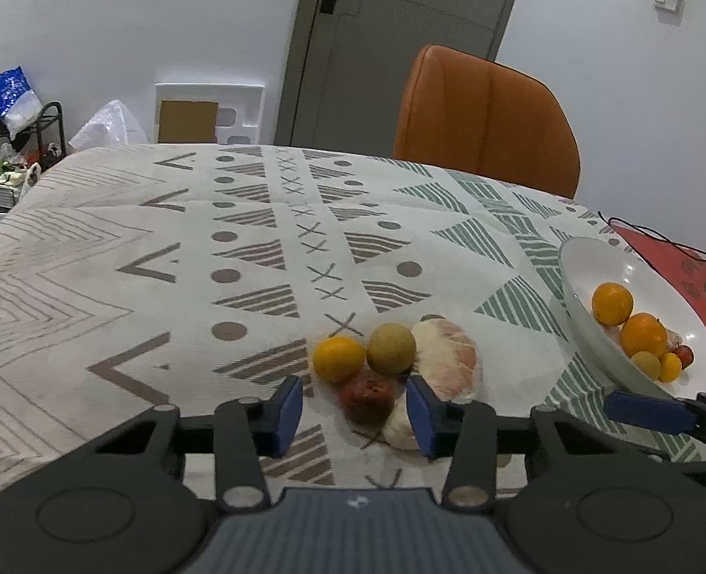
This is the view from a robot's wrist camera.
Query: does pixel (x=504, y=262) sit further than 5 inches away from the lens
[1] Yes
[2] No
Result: 1
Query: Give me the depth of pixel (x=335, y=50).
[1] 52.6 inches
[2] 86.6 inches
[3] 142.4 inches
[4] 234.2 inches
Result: 1
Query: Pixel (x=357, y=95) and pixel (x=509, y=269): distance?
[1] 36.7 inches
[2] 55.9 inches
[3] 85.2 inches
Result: 2
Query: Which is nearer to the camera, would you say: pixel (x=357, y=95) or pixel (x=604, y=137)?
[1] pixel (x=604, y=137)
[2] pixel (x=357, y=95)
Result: 1
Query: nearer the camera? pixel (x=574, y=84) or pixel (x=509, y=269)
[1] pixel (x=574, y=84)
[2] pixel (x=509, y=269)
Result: 2
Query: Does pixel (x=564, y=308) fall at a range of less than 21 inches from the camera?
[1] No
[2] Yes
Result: 2
